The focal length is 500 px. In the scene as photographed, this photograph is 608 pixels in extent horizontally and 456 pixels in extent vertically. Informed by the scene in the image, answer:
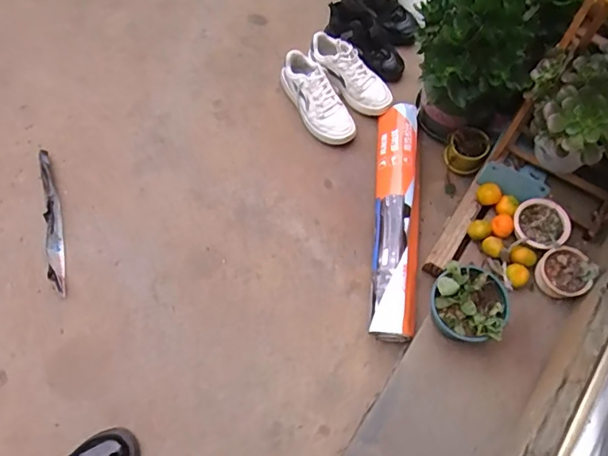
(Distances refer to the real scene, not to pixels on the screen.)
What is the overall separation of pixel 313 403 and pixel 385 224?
423 mm

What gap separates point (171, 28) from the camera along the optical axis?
143.3cm

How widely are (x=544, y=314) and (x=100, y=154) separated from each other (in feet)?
3.682

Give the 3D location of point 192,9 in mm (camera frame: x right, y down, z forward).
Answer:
(-326, -640, 1460)

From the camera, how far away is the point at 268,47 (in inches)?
56.51

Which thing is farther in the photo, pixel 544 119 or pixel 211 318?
pixel 211 318

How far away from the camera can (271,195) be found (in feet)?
4.044

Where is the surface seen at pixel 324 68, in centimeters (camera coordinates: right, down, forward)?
(5.2, -40.5, 126.4)

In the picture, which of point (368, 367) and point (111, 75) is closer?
point (368, 367)

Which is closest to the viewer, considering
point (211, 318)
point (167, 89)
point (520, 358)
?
point (520, 358)

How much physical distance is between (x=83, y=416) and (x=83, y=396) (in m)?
0.043

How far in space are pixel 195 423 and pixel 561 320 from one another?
2.581ft

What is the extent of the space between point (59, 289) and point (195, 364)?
37.1cm

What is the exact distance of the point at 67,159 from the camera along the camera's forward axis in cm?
129.6

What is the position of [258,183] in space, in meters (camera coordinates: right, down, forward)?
(-0.113, -0.112, 1.240)

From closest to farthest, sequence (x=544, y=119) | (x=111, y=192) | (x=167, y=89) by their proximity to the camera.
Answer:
(x=544, y=119) < (x=111, y=192) < (x=167, y=89)

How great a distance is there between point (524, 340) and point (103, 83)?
1.268m

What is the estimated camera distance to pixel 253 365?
1096 millimetres

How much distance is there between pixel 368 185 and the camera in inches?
48.37

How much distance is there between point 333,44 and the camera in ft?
4.161

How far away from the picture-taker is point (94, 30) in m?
1.478

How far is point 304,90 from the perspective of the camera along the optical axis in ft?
4.109
